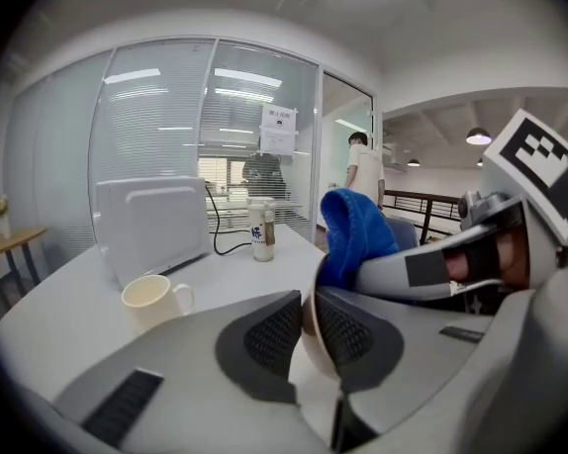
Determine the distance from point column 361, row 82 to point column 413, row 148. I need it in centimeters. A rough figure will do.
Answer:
314
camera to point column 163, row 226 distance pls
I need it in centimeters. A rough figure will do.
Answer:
33
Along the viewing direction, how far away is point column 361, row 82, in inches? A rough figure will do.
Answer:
50
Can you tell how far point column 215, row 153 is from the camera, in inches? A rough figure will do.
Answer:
42
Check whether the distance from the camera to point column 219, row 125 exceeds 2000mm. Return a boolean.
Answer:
false
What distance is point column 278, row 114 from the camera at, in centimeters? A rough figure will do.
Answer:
111
